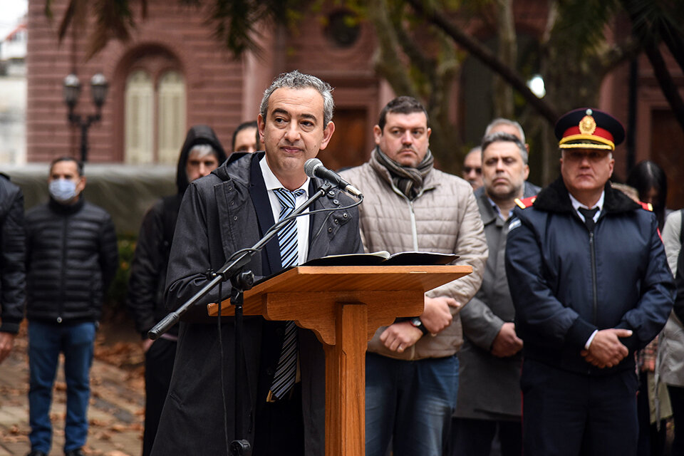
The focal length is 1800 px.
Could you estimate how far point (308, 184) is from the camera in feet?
23.6

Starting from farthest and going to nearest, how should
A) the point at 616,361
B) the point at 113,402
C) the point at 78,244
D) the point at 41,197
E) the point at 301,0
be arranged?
1. the point at 41,197
2. the point at 301,0
3. the point at 113,402
4. the point at 78,244
5. the point at 616,361

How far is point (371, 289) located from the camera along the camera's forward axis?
625 cm

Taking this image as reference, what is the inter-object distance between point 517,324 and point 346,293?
355cm

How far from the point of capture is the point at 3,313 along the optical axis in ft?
40.6

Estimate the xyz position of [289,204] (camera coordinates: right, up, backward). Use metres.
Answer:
(-0.21, 0.09, -7.07)

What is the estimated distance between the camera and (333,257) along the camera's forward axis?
18.5ft

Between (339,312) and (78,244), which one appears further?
(78,244)

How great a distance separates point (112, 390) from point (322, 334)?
15.3m

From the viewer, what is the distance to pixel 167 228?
11.9 metres

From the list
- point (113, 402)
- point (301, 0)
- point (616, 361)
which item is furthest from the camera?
point (301, 0)

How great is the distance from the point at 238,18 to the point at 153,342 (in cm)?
549

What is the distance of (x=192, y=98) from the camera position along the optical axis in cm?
4573

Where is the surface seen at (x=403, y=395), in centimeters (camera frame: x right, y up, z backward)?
(33, -90, -971)

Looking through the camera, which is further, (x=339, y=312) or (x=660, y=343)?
(x=660, y=343)

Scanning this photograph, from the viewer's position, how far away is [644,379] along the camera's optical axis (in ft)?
39.5

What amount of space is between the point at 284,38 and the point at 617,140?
33.4 metres

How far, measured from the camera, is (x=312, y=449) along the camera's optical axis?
6530 mm

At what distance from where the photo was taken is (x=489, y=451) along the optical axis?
11.5m

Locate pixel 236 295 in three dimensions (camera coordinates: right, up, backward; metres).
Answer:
(-0.35, -0.22, -6.01)

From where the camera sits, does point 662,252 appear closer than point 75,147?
Yes

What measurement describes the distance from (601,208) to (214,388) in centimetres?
371

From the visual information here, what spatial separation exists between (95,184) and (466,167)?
61.6 feet
